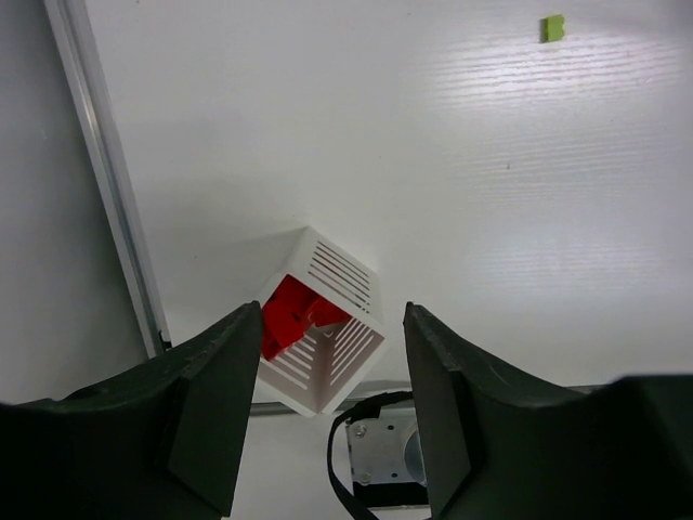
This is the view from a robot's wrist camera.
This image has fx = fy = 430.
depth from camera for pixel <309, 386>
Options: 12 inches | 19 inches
12 inches
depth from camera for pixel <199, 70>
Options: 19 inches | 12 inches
12 inches
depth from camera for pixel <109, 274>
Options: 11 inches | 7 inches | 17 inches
17 inches
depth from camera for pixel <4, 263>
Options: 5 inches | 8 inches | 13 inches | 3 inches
13 inches
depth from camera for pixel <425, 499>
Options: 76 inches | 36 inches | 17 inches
17 inches
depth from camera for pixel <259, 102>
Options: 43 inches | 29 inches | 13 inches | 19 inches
13 inches
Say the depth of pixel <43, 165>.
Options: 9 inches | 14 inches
14 inches
